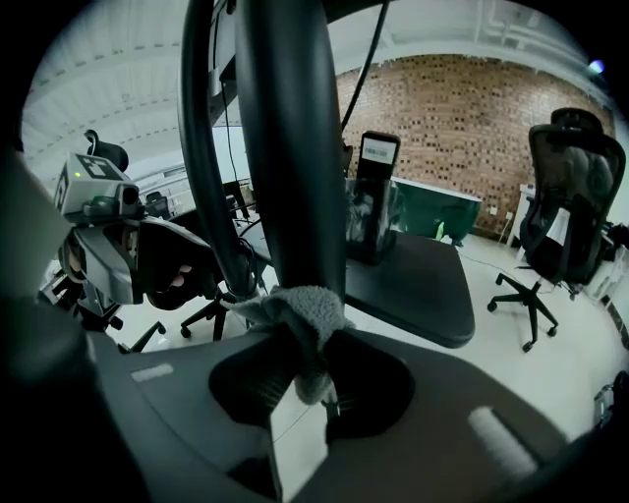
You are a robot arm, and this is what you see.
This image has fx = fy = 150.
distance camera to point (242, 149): 1.92 m
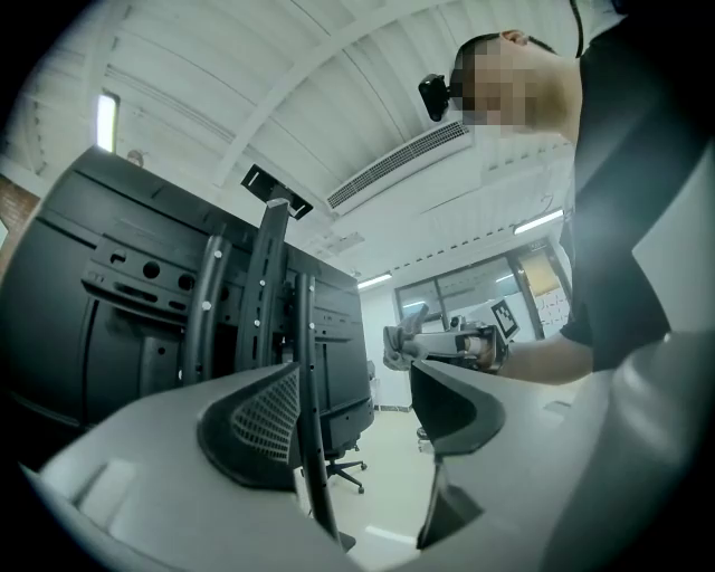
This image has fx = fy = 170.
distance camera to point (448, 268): 3.41 m
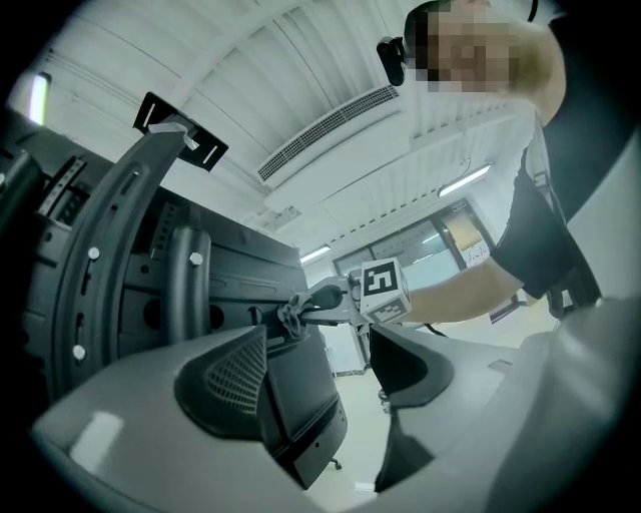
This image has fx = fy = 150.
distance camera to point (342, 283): 0.28 m
